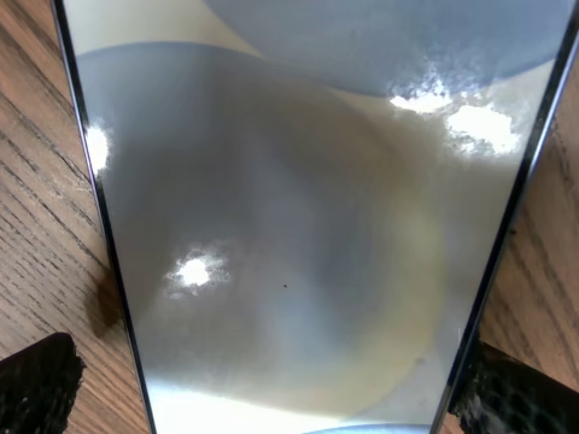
Input: For pointing straight at the phone seen at x=313, y=132, is the needed shift up or down in the camera frame?
Output: In the camera picture, the jaws need to travel toward the phone seen at x=313, y=132 by going up.
Input: Guess how far the phone seen at x=313, y=132 is from the lens. No need to be exact.
Output: In this image, the depth of the phone seen at x=313, y=132 is roughly 7 centimetres.
